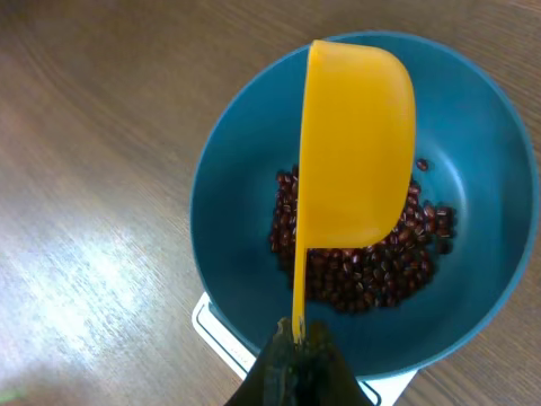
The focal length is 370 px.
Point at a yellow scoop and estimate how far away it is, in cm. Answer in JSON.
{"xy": [357, 120], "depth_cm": 10.2}
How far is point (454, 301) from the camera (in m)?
0.183
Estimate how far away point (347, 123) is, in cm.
10.2
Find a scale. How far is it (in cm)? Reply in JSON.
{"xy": [382, 389], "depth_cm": 22.2}
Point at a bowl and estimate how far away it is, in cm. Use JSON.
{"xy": [480, 179], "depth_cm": 19.0}
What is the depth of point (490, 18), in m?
0.273
